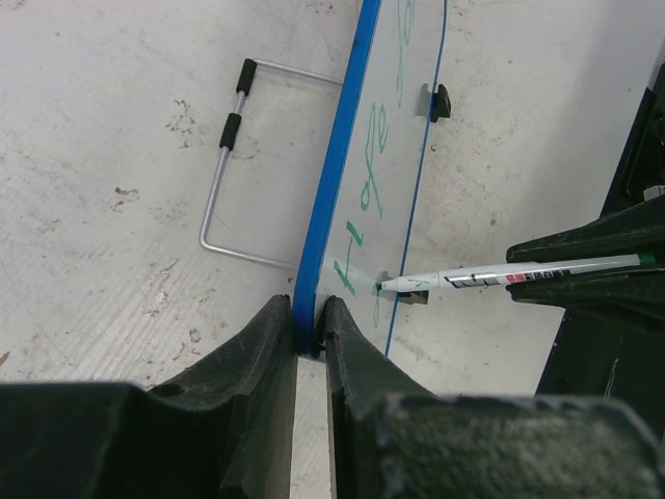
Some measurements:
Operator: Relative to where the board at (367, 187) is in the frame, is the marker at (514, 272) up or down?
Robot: down
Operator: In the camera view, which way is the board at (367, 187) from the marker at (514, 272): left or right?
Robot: left
